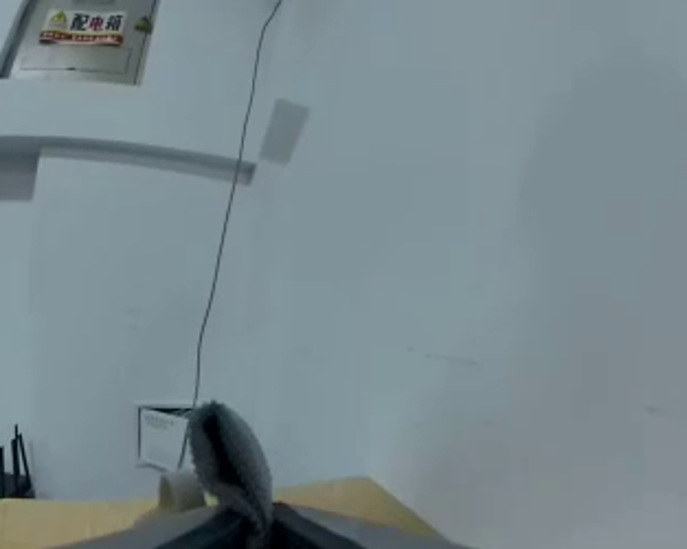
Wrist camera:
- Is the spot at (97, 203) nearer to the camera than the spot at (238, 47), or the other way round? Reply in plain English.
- The spot at (97, 203) sits closer.
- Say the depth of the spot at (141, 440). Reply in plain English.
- Its depth is about 0.797 m.
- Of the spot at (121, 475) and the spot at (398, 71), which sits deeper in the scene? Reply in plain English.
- The spot at (121, 475), by depth.
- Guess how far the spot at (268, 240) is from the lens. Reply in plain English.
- It's roughly 1.051 m from the lens.
